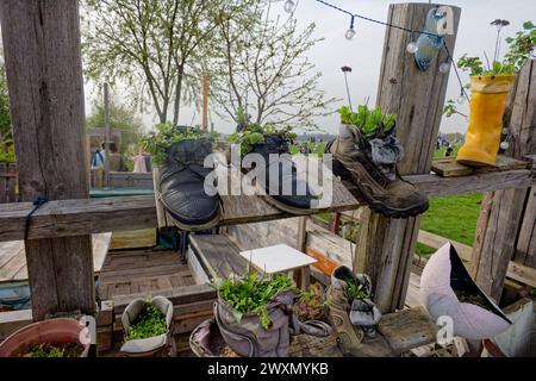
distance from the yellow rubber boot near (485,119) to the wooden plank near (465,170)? roughly 15.0 cm
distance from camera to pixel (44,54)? Depth: 69.4 cm.
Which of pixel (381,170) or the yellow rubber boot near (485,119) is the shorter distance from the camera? Pixel (381,170) is the nearer one.
